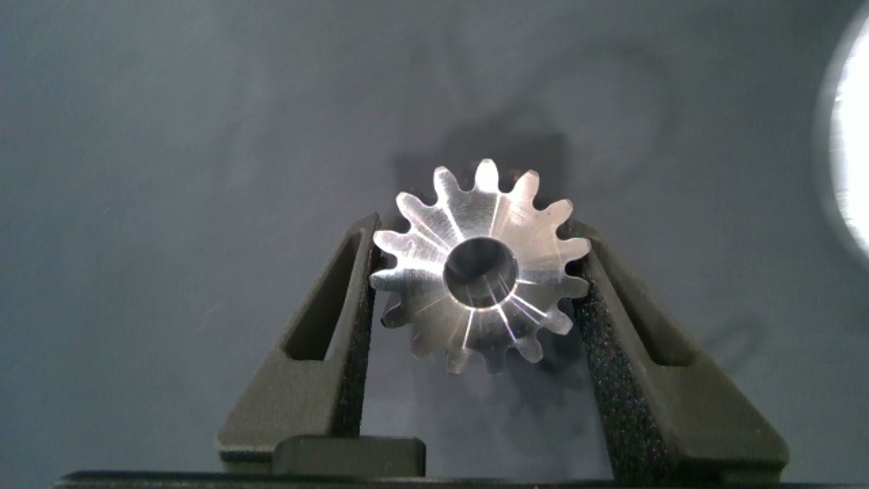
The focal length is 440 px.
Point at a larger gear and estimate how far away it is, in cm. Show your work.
Position in the image: (498, 306)
Endpoints: (475, 349), (487, 161)
Size in pixels = √((487 − 475)² + (349 − 161)²) = 188 px
Real size ≈ 4.2 cm
Depth = focal length × real size ÷ size in pixels = 440 × 4.2 ÷ 188 = 9.8 cm
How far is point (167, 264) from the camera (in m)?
0.175
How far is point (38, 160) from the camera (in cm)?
16.9
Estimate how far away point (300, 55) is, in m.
0.157
